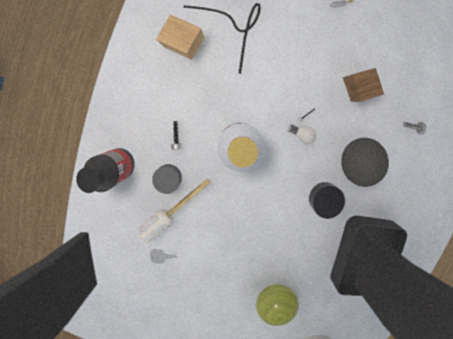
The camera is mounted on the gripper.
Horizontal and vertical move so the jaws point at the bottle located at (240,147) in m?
Right 0.014 m / up 0.028 m
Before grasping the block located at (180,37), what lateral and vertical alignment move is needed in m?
Left 0.054 m / up 0.158 m
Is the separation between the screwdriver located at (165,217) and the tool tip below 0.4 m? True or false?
True
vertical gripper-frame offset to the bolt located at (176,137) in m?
Up 0.034 m
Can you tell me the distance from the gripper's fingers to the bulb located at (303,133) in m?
Roughly 0.302 m
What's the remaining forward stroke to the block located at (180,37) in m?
Roughly 0.251 m
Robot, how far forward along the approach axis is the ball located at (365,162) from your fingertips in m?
Roughly 0.241 m
